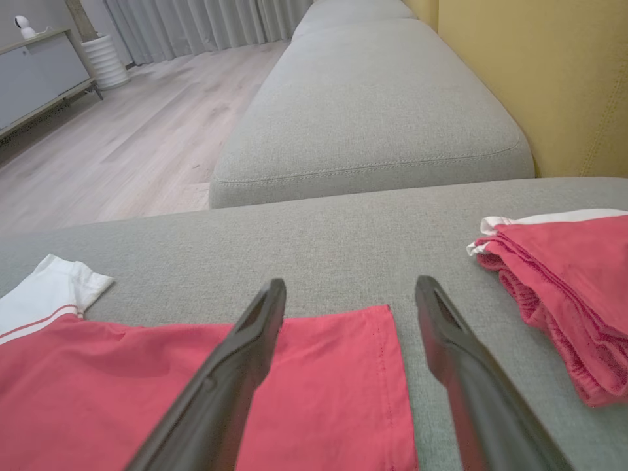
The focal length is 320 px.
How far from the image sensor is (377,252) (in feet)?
0.935

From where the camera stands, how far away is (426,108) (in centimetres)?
55.9

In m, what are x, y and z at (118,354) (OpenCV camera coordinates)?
(-0.145, 0.088, 0.244)

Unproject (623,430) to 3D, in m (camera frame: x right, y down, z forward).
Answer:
(0.170, 0.107, 0.148)

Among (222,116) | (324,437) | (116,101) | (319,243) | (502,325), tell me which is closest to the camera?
(324,437)

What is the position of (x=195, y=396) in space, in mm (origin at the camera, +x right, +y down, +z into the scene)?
(-24, 33, 66)

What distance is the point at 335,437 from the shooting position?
0.567 ft

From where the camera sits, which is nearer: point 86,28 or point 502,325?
point 502,325

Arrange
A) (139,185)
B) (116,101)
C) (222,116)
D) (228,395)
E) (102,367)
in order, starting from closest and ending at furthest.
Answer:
(228,395)
(102,367)
(139,185)
(222,116)
(116,101)

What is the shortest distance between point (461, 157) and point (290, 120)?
0.312 meters

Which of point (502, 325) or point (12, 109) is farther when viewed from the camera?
point (12, 109)

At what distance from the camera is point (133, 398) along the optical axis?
8.68 inches

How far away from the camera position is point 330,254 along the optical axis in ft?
0.967

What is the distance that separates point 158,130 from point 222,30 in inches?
79.70

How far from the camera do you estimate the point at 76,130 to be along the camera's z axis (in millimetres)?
2200

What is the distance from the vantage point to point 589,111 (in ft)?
1.293

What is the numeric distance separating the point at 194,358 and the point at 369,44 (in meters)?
0.973

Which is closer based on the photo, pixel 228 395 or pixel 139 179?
pixel 228 395

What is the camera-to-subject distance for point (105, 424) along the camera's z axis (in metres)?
0.210

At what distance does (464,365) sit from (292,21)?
3722 millimetres

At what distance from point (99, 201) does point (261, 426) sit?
145.3 centimetres

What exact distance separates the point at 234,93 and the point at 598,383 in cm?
231.5

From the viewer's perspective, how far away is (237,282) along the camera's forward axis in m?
0.286
